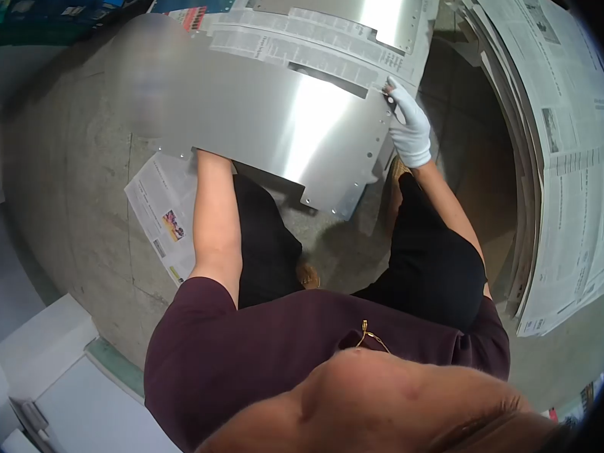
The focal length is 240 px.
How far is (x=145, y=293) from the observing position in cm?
100.3

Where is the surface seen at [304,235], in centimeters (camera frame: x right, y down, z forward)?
(0.8, 2.9, 72.8)

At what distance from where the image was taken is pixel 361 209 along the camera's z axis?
66.0 centimetres

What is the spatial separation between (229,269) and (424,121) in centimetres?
40.4

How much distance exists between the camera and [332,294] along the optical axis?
0.873ft

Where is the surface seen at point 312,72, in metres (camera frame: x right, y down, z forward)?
(0.032, -0.348, 0.450)

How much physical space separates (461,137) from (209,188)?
678mm

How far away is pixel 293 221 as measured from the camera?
0.720 m

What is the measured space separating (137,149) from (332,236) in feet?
2.767

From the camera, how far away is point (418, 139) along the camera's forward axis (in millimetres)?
336

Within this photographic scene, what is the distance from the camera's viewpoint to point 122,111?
74.0 centimetres

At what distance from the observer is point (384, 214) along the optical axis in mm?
633

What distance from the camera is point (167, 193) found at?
2.567 feet

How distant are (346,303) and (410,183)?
0.902ft

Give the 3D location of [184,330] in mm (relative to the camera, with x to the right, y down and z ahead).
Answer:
(-114, 105, 196)

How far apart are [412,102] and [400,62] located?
0.212 m

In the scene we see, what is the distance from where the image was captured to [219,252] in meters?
0.359
